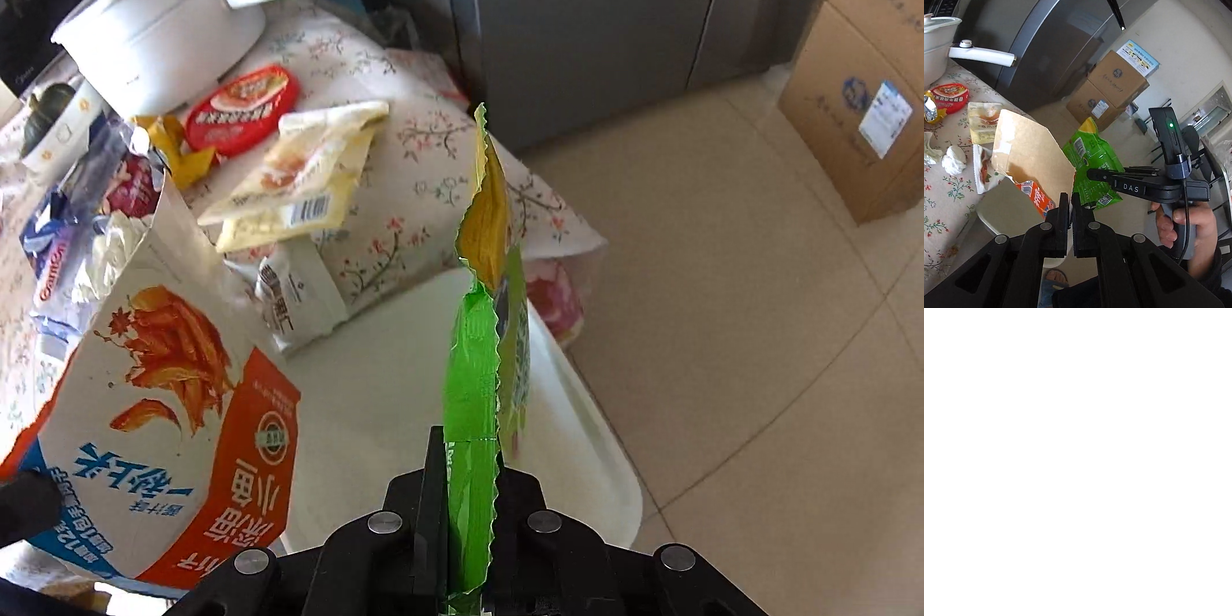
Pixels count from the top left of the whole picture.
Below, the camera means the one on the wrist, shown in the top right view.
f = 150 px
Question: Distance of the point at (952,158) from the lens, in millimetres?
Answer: 158 millimetres, roughly.

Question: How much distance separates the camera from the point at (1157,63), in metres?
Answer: Maybe 0.705 metres.

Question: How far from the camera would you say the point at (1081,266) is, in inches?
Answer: 20.3 inches.

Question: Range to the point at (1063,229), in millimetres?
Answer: Roughly 75 millimetres from the viewpoint.

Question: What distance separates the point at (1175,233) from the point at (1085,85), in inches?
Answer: Looks like 42.4 inches.

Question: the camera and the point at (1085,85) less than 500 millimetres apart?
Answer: No.

